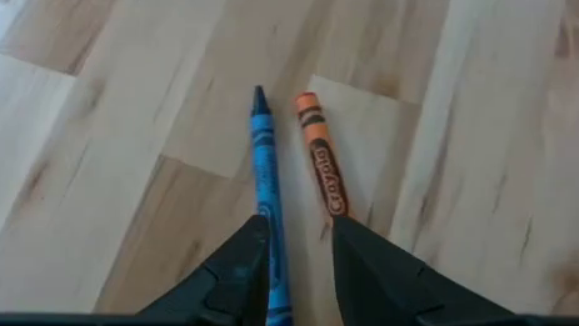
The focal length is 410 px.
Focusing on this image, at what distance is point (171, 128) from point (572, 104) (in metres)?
0.153

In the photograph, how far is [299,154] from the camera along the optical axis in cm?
15.1

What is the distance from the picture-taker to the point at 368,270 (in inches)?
2.97

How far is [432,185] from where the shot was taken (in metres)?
0.149

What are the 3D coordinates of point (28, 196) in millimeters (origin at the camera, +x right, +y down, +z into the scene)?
(-96, 12, 143)

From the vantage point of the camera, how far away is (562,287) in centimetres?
14.1

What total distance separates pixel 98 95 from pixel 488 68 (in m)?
0.153

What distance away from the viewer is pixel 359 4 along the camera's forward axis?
0.169 metres

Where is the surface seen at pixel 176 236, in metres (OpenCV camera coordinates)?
(-0.040, 0.026, 0.141)

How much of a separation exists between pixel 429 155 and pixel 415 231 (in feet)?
0.095

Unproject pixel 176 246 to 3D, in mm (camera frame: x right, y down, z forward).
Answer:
(-40, 29, 140)

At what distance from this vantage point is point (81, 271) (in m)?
0.137

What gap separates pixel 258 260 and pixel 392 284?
0.024 metres

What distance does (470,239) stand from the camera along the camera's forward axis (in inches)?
5.69

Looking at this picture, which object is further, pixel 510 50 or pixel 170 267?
pixel 510 50

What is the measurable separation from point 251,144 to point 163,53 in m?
0.053

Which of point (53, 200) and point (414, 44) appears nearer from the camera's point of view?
point (53, 200)

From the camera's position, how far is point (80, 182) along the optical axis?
5.71 inches

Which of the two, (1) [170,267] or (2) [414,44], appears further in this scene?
(2) [414,44]

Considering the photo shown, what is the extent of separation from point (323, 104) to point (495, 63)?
0.071 m

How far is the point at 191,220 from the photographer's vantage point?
143 mm
